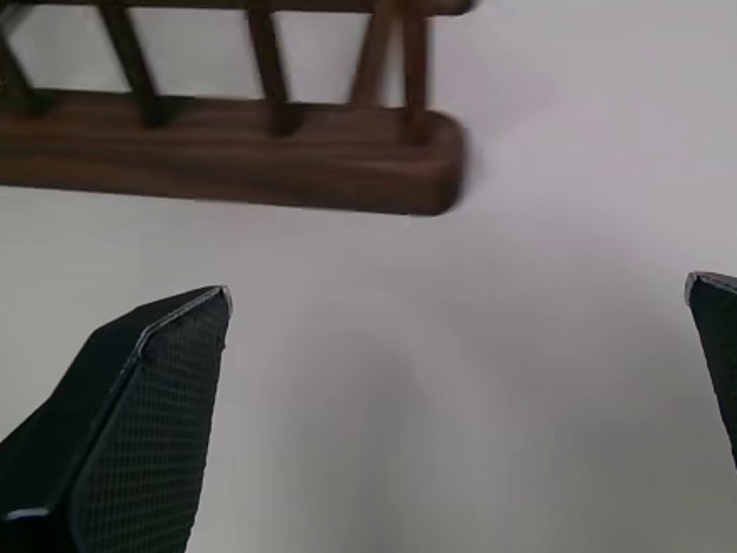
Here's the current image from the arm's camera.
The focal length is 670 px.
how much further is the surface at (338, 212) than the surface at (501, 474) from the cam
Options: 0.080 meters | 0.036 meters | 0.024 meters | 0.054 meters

0.054 meters

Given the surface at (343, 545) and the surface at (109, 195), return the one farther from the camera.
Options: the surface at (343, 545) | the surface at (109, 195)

the surface at (109, 195)

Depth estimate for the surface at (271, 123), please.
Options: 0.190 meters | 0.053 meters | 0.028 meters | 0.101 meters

0.190 meters

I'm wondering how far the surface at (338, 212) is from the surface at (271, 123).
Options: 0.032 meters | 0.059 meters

0.032 meters

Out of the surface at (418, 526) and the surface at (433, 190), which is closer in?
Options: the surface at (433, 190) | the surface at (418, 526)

the surface at (418, 526)

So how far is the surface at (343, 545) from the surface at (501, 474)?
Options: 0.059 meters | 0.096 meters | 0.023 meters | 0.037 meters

0.037 meters

